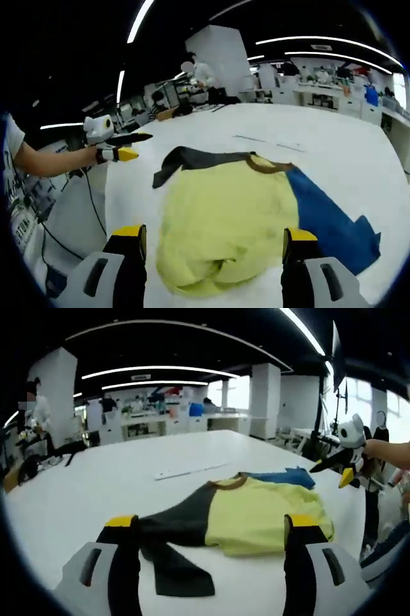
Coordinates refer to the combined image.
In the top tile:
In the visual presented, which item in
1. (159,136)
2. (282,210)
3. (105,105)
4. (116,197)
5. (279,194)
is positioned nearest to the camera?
(282,210)

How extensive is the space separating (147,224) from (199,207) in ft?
0.428

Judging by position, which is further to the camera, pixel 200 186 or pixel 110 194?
pixel 110 194

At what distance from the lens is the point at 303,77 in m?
3.326

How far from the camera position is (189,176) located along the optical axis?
37.5 centimetres

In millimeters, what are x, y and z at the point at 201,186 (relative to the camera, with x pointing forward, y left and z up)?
(328, 23, -52)

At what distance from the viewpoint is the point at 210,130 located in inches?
26.19

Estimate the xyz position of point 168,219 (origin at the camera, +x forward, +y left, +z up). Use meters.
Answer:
(0.265, 0.094, -0.116)

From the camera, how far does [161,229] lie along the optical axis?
0.805ft

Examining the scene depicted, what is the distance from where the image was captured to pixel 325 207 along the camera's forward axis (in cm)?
17.9

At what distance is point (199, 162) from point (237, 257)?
0.976 ft

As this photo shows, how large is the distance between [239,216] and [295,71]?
4.748m

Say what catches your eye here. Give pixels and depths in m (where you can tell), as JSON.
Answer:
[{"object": "dark sleeve", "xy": [183, 159], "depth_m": 0.433}, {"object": "bunched yellow hem", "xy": [205, 272], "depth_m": 0.151}, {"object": "blue sleeve", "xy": [326, 221]}]

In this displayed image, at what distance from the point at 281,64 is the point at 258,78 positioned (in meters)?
2.630

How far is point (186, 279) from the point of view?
5.82 inches

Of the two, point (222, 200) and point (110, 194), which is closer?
point (222, 200)

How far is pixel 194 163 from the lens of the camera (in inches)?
16.22

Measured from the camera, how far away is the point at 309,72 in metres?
3.293
